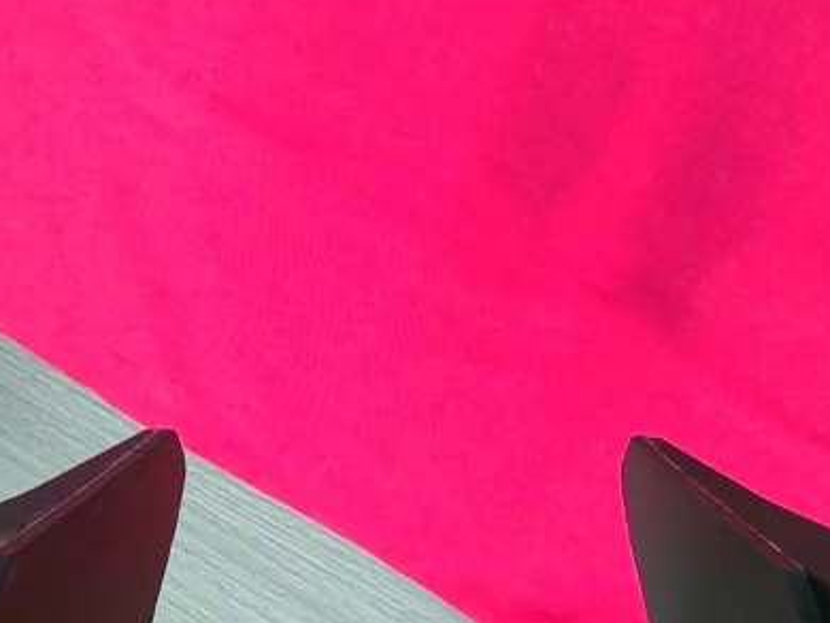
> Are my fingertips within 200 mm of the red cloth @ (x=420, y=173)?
yes
